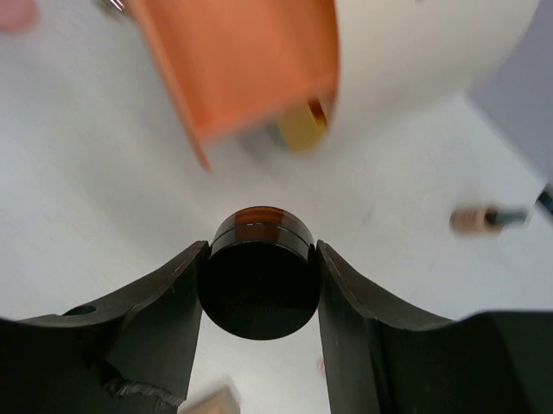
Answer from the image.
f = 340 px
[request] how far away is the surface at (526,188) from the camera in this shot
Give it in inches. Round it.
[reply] ~19 in.
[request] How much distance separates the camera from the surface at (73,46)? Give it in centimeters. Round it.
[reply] ~40 cm.
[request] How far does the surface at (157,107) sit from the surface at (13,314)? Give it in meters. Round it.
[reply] ~0.28 m.
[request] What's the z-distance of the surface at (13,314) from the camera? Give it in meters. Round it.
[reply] ~0.35 m.
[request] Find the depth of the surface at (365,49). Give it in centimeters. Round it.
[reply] ~21 cm.
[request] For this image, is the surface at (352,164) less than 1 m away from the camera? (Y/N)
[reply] Y.
